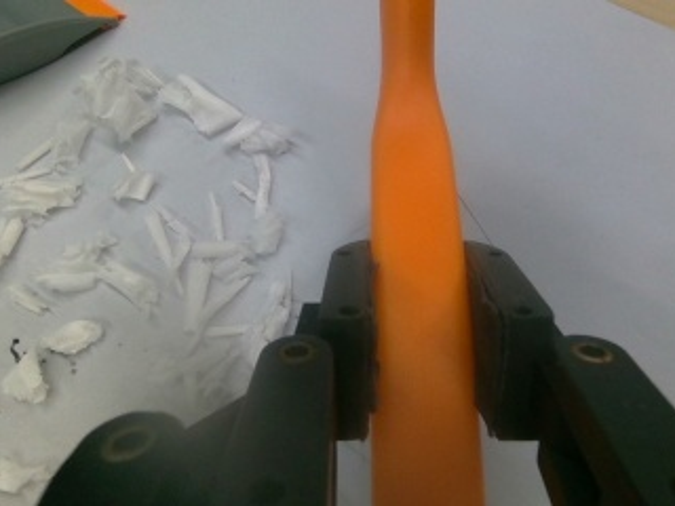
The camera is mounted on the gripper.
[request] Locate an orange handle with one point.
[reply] (x=414, y=157)
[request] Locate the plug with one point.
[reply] I'd need a view that shows the plug, and this one doesn't.
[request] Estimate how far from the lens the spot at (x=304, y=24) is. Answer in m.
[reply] Maybe 0.244 m.
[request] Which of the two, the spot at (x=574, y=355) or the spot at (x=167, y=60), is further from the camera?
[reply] the spot at (x=167, y=60)
